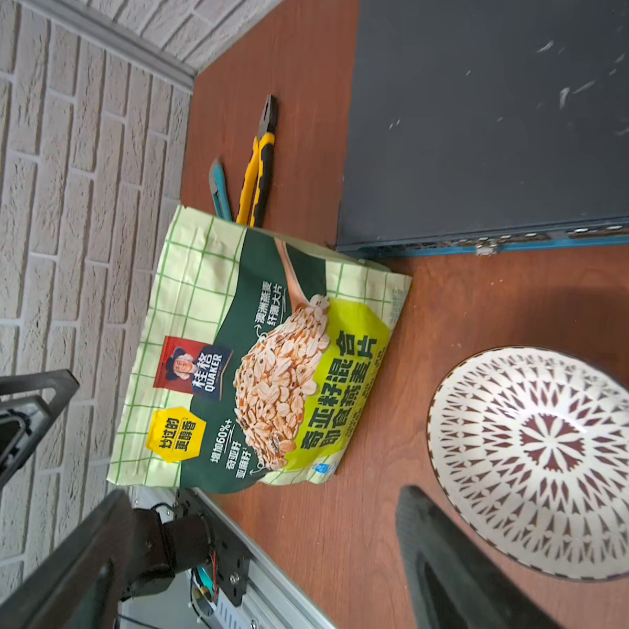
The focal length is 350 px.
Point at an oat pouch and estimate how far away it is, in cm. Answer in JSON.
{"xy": [261, 348], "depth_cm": 26.9}
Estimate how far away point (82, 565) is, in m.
0.066
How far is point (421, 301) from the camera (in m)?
0.316
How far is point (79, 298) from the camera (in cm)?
68.5
